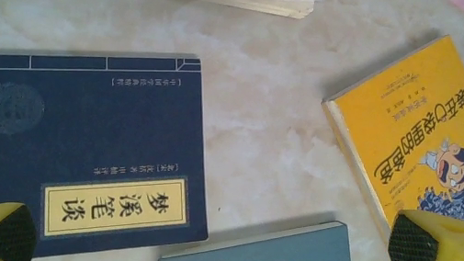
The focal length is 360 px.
[request] A crop window is centered on the yellow book at (413,131). To re-center it on the yellow title label at (121,205), which way should it slide, right or left?
[reply] left
[request] To help a person at the camera spot the yellow book at (413,131), should I tell them it's left or right of the yellow title label at (121,205)?
[reply] right
[request] Rotate this image 180 degrees: would the navy book at (89,140) then appear higher than the yellow title label at (121,205)?
[reply] no
[request] Trimming the image upward from its lower edge, which of the navy book at (89,140) or the yellow title label at (121,205) is the last to be trimmed off?
[reply] the navy book
